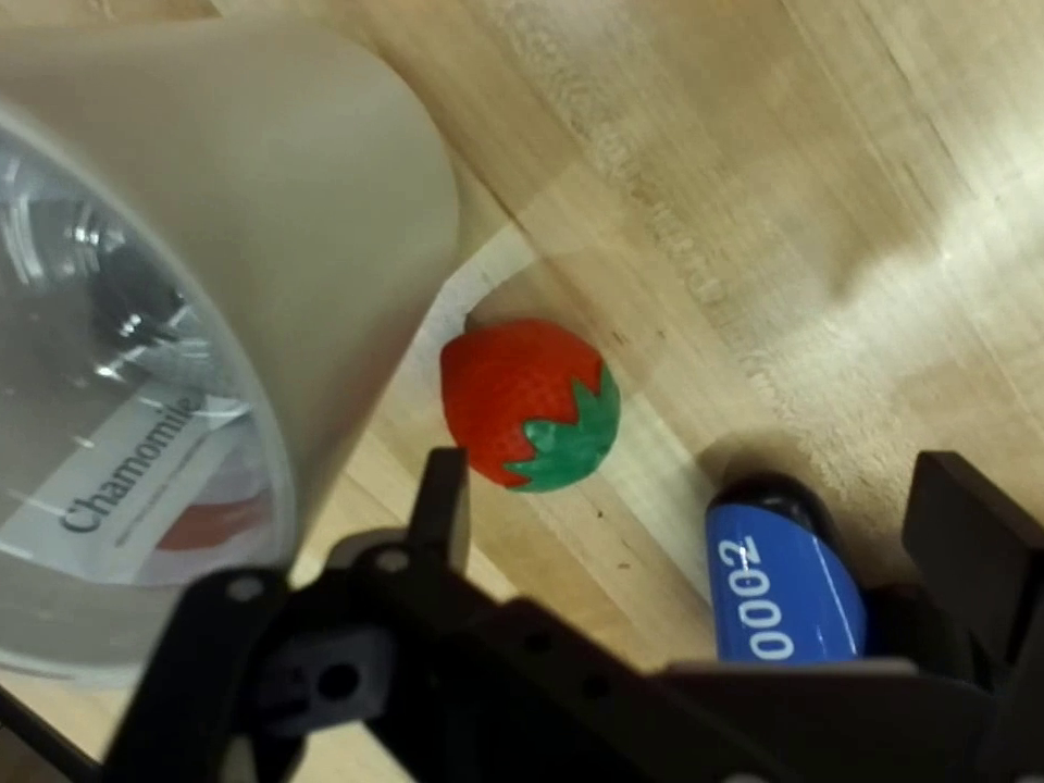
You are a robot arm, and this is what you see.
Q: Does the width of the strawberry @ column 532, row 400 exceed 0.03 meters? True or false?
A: true
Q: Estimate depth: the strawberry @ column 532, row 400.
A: about 7.5 inches
